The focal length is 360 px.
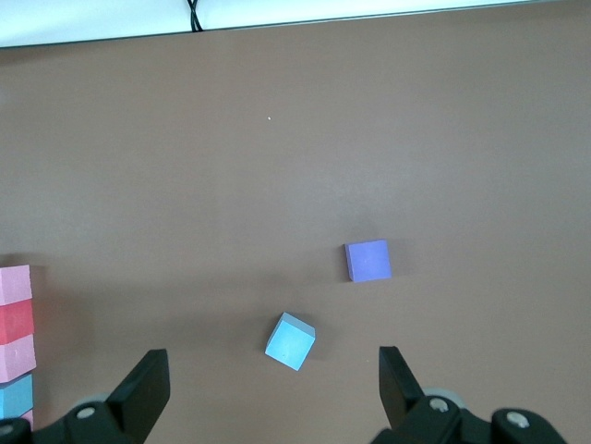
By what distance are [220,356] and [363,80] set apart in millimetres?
538

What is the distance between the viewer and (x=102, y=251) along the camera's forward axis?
62.3cm

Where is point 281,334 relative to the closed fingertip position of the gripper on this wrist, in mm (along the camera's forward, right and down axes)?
(395, -15, 114)

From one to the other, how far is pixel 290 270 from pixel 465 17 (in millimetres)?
534

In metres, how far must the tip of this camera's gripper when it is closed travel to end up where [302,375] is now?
0.50

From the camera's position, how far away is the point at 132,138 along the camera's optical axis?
2.047 feet

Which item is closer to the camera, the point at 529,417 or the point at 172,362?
the point at 529,417

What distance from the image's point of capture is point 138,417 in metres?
0.12

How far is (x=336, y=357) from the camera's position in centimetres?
61.5

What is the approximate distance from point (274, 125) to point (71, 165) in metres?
0.37

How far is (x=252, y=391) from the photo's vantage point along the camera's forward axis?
617 millimetres

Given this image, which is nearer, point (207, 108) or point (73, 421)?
point (73, 421)

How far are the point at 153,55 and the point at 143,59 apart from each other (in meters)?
0.02

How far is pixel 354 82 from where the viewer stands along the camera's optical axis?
61.8 centimetres

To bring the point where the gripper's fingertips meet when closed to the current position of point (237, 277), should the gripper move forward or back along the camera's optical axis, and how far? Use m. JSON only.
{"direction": "forward", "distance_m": 0.455}

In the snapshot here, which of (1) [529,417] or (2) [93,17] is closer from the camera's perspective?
(1) [529,417]

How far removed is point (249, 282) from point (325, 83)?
1.209ft

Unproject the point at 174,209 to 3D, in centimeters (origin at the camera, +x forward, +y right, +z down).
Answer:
(62.2, -21.4, -2.4)

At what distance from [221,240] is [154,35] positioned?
0.38m

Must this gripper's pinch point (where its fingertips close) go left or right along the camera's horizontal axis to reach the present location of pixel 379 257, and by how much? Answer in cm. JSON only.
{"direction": "right", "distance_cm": 13.9}

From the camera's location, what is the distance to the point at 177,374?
0.62 meters

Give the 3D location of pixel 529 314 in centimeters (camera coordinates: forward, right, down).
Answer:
(60.9, 39.9, 15.7)

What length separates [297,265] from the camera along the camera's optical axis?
61.8cm

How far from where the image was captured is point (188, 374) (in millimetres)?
619

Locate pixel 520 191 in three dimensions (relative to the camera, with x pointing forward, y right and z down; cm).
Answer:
(61.1, 38.4, -5.4)
